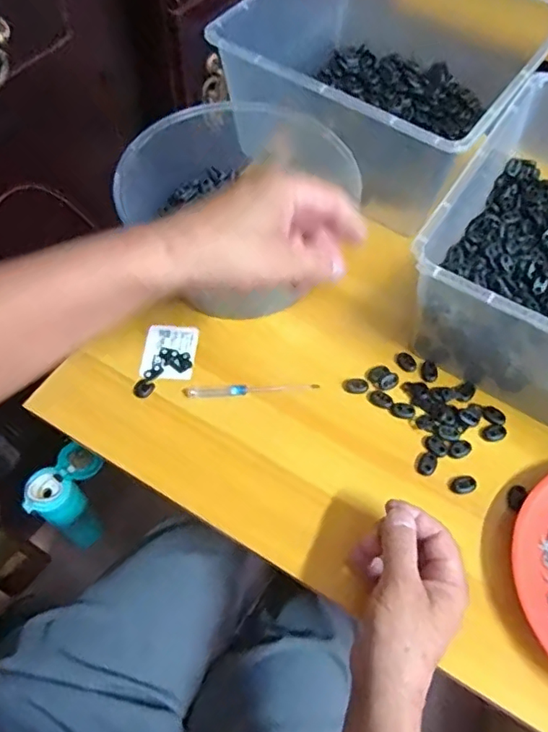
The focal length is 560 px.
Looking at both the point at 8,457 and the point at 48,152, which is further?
the point at 8,457

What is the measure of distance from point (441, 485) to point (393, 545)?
118 mm

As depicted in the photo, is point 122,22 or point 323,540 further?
point 122,22

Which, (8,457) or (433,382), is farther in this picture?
(8,457)

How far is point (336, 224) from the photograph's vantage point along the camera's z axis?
1.237ft

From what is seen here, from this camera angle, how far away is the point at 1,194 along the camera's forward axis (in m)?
0.54

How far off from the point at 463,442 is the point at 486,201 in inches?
10.59

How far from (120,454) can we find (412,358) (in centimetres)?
29.2

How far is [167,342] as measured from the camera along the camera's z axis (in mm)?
559

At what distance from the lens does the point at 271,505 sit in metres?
0.49

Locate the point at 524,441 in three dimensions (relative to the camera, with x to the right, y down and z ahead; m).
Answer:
(0.231, 0.070, 0.512)

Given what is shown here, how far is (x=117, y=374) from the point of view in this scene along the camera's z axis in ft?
1.74

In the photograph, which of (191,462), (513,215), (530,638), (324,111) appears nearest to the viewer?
(530,638)

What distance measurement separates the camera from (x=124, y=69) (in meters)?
0.56

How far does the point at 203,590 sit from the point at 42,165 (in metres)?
0.44

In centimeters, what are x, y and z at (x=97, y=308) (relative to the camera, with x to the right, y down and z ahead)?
(-10.3, -3.3, 33.0)

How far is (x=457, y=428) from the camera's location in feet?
1.69

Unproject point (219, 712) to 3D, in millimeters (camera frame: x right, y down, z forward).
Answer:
(-50, 324, 520)

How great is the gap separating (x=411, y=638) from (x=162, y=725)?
0.25 metres

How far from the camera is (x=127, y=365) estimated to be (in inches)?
21.22

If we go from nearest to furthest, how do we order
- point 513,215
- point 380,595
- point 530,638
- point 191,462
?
point 380,595, point 530,638, point 191,462, point 513,215

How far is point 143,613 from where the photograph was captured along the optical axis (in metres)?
0.52

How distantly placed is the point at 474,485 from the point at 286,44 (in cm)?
58.0
